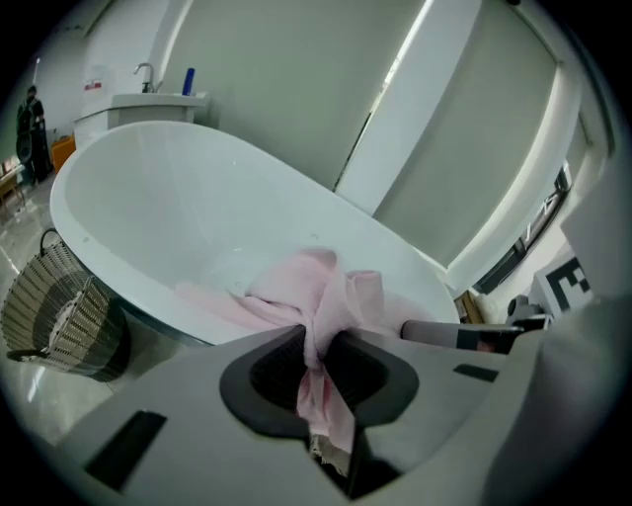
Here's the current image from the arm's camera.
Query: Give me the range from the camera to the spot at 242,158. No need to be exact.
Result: Around 22 in.
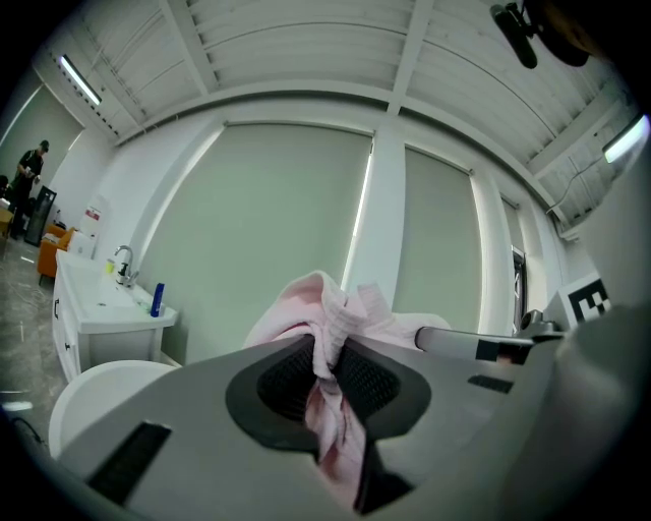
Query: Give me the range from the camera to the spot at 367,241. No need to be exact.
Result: Around 28 in.
